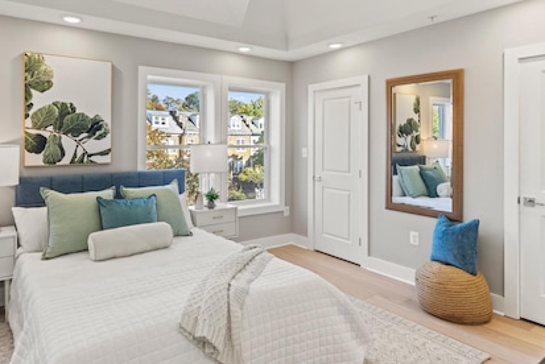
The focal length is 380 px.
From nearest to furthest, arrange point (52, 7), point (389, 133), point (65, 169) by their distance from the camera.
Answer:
1. point (52, 7)
2. point (65, 169)
3. point (389, 133)

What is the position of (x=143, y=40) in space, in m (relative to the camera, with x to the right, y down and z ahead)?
(-1.31, -1.44, 3.61)

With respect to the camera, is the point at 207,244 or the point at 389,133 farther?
the point at 389,133

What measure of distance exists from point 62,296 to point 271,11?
10.9 feet

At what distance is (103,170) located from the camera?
3485mm

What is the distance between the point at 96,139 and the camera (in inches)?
132

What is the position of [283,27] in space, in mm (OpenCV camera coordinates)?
(106, -1749, 4168)

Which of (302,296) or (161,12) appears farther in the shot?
(161,12)

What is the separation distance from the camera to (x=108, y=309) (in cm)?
179

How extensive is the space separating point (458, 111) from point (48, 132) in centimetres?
357

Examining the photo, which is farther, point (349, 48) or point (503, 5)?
point (349, 48)

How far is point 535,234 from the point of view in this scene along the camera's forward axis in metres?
3.17

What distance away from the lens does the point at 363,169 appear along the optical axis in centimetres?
425

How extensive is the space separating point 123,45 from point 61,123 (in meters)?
0.97

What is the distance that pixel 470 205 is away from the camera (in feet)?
11.4

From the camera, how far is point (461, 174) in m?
3.51

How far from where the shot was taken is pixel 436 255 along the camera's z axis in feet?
11.1

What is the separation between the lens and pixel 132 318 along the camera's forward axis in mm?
1712

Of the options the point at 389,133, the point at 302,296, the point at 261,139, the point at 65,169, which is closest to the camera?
the point at 302,296

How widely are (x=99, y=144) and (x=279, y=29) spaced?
230 centimetres

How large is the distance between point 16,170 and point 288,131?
3212mm

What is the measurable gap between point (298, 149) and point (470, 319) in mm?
2616

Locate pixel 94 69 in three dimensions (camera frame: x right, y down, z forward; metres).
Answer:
(-1.65, -1.04, 3.27)
